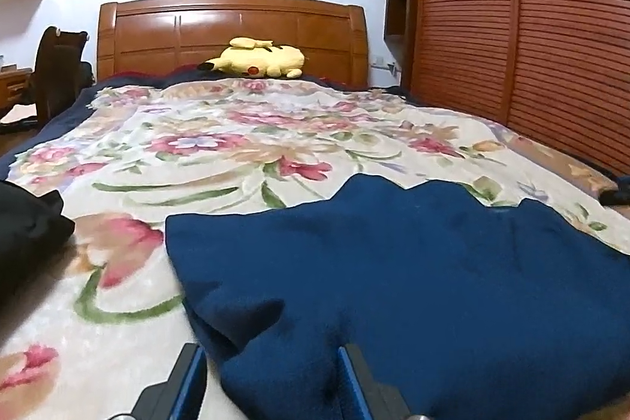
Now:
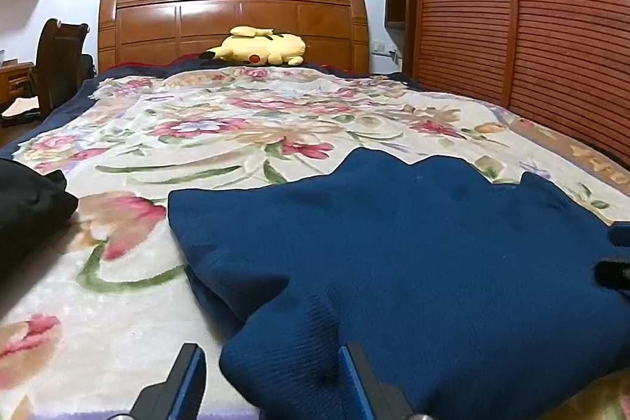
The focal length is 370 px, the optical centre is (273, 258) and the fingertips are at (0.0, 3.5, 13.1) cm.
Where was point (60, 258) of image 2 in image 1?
[57, 284]
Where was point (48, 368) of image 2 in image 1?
[47, 405]
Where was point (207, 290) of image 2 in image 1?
[206, 326]
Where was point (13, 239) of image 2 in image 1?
[9, 268]
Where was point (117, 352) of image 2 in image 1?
[115, 391]
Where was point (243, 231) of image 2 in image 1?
[242, 263]
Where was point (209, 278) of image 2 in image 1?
[208, 313]
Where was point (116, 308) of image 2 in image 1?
[114, 341]
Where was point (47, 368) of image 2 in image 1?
[46, 405]
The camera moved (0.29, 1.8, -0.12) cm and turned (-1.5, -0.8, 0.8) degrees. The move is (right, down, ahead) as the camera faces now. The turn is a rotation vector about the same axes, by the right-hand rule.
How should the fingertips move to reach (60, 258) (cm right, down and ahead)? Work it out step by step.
Same point in image 1: (57, 284)
Lens distortion: too large to triangulate
Estimated depth: about 28.7 cm
Right of the camera: about -18.8 cm
Down from the camera: about 0.0 cm
From the fingertips = (right, down, depth) - fingertips = (-18.8, 0.0, 28.7) - (0.0, 3.5, 13.1) = (-18.8, -3.5, 15.6) cm
Between the fingers? no
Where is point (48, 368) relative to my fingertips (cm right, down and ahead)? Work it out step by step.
Same point in image 1: (47, 405)
Lens distortion: too large to triangulate
Estimated depth: about 17.2 cm
Right of the camera: about -12.6 cm
Down from the camera: about 6.1 cm
From the fingertips = (right, down, depth) - fingertips = (-12.6, 6.1, 17.2) - (0.0, 3.5, 13.1) = (-12.6, 2.6, 4.1) cm
Between the fingers? no
